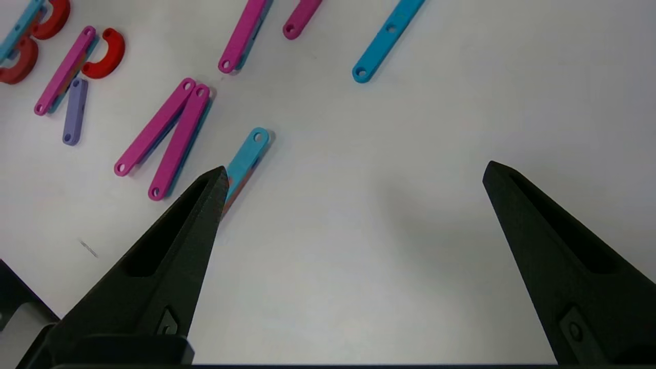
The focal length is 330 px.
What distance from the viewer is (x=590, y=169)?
24.7 centimetres

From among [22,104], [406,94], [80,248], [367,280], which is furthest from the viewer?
[22,104]

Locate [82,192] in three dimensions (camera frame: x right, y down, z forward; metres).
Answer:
(-0.280, 0.004, 0.374)

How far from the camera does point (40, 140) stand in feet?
1.355

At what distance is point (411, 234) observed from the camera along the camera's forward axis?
0.269 metres

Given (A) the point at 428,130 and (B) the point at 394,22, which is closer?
(A) the point at 428,130

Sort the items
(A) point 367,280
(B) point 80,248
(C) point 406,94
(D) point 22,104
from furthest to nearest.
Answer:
1. (D) point 22,104
2. (B) point 80,248
3. (C) point 406,94
4. (A) point 367,280

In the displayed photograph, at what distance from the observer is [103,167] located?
1.227 ft

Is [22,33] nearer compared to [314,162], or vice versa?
[314,162]

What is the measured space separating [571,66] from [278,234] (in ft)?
0.922

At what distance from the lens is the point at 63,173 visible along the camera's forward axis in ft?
1.279

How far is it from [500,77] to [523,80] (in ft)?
0.057

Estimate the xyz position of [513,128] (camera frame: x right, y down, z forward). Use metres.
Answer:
(0.147, -0.048, 0.268)

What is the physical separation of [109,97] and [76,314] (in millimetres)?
414

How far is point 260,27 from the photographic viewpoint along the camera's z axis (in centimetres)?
35.9

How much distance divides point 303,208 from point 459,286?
142 millimetres

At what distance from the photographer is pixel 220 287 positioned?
30.2 centimetres

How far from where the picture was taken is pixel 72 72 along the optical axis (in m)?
0.414

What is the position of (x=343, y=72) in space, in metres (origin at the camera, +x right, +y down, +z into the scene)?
(0.012, -0.112, 0.320)

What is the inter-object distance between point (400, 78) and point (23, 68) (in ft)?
1.634

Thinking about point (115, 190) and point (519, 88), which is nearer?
point (519, 88)

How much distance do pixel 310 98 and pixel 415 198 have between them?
5.46 inches

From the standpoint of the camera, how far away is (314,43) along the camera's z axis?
0.336 m
